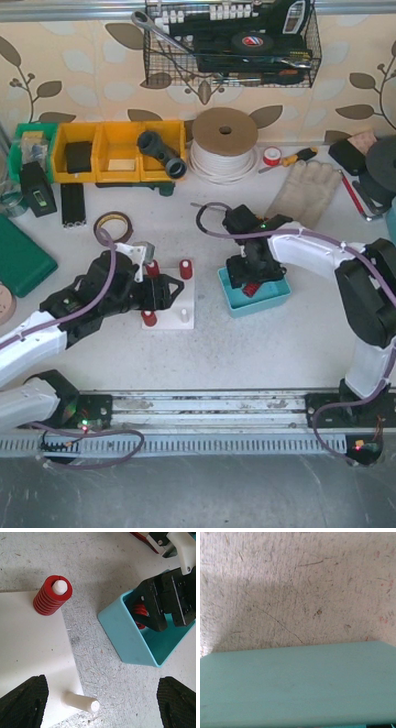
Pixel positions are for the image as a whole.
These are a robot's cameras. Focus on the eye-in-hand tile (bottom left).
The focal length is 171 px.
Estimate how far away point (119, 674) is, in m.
0.272
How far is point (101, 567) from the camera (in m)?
0.305
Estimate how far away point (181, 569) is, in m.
0.205
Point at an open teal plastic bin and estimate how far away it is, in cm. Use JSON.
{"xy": [129, 646], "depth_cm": 24.6}
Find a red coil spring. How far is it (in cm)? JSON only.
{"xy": [138, 612], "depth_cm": 24.3}
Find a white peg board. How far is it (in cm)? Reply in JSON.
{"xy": [17, 646], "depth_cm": 18.6}
